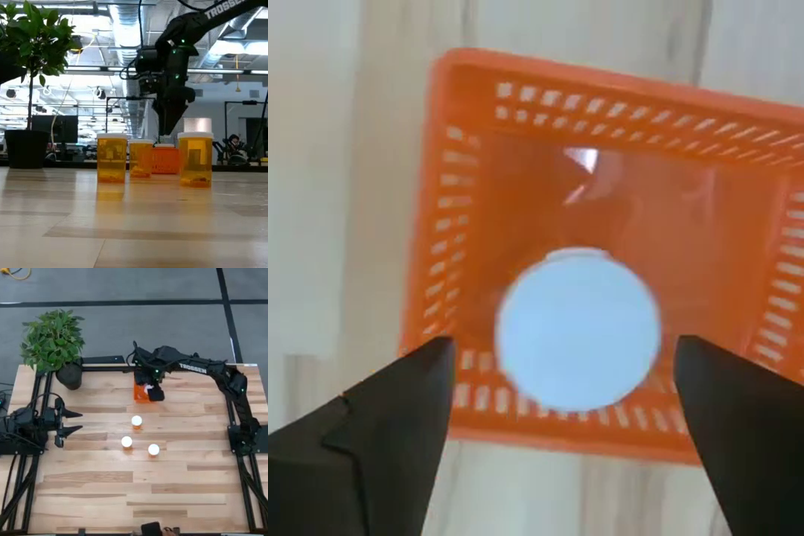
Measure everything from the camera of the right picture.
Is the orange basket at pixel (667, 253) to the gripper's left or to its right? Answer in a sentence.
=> To center on the orange basket at pixel (667, 253), the arm must translate right.
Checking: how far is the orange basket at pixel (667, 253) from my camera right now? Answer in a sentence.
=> The orange basket at pixel (667, 253) has a depth from the camera of 19.7 centimetres.
